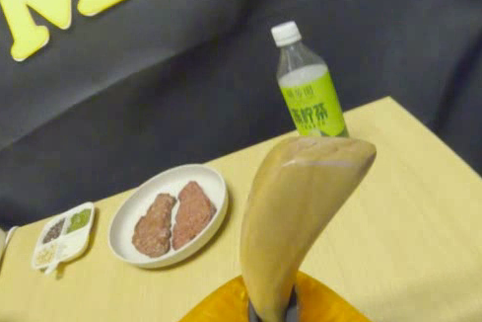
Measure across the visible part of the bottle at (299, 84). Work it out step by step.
Actual size ≈ 5.8 cm
Edge pixels: (280, 91), (330, 73)
Size in pixels = √((330 − 280)² + (91 − 73)²) = 53 px
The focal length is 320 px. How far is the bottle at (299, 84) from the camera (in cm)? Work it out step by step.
Depth = focal length × actual size ÷ size in pixels = 320 × 5.8 ÷ 53 = 35.0 cm
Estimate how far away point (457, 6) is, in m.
0.543
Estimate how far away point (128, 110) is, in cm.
59.8
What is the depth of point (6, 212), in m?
0.636
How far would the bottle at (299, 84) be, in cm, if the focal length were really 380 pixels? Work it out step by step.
Depth = focal length × actual size ÷ size in pixels = 380 × 5.8 ÷ 53 = 41.6 cm
